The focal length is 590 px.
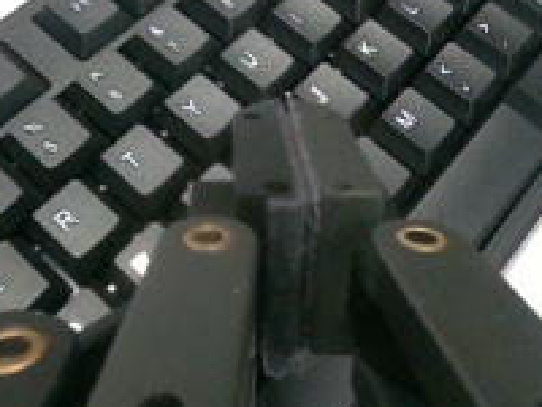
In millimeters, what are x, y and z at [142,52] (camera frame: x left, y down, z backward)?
(31, -36, -140)

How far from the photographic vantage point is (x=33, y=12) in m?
0.143

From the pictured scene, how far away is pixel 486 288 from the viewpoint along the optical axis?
6.8 centimetres

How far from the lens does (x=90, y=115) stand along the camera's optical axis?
0.435ft

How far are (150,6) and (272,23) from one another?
31 mm

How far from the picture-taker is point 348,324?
0.282ft

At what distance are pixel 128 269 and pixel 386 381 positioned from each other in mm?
59

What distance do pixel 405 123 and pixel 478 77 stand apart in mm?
24

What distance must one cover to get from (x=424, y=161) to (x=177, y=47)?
63 millimetres

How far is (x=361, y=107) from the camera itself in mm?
139

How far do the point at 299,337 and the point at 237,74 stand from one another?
0.073 meters

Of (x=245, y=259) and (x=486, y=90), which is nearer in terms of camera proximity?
(x=245, y=259)

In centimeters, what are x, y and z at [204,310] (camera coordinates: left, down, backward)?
(0.7, 1.1, -6.3)

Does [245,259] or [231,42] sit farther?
[231,42]

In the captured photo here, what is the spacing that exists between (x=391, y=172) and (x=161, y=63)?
5.9cm

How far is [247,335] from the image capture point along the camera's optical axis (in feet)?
0.199

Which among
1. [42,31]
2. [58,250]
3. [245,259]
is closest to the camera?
[245,259]

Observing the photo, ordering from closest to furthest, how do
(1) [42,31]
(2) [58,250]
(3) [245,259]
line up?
(3) [245,259]
(2) [58,250]
(1) [42,31]

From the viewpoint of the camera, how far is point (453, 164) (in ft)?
0.449

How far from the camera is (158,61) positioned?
13.8 centimetres

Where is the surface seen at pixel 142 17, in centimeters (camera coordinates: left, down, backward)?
(3.2, -4.7, -14.6)

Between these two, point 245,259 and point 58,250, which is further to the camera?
point 58,250

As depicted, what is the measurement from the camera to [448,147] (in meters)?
0.141
